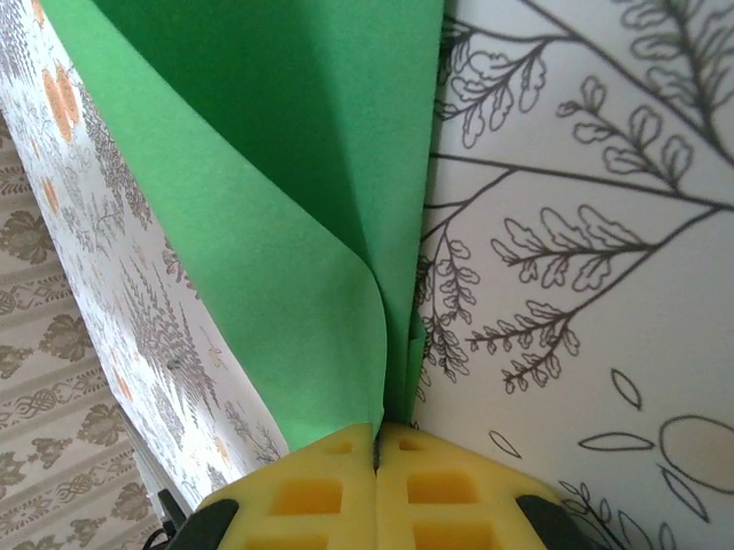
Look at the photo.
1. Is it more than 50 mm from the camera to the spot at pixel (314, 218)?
yes
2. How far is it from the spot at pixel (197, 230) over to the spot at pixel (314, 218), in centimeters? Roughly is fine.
Looks like 3 cm.
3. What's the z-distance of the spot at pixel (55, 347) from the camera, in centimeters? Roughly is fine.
I'd say 60 cm.
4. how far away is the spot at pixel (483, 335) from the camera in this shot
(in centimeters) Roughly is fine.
Roughly 7 cm from the viewpoint.
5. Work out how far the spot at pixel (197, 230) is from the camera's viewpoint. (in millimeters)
89 mm, roughly.
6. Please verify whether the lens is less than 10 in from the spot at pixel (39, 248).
no
